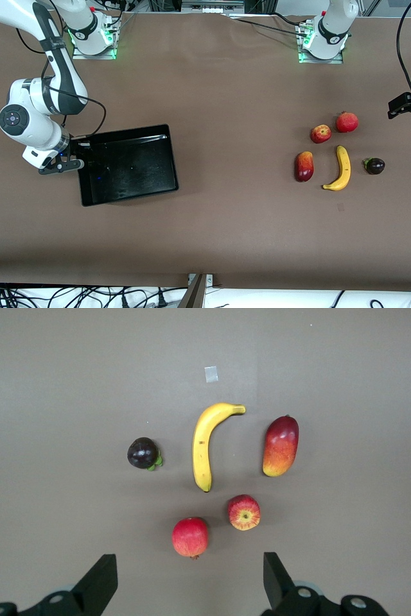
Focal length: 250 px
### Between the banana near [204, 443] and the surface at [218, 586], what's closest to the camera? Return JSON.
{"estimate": "banana near [204, 443]"}

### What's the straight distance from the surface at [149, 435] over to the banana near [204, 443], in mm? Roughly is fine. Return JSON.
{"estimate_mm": 124}

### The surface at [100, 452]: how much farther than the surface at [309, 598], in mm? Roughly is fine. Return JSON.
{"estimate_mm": 431}

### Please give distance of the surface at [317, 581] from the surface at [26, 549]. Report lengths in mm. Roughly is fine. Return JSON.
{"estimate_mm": 684}

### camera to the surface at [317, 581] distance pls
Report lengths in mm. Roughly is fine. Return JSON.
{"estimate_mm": 572}

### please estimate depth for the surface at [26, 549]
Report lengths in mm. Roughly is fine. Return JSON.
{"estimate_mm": 577}

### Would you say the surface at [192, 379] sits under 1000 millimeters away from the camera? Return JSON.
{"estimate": true}

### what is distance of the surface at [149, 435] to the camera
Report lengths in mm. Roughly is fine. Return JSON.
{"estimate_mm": 524}

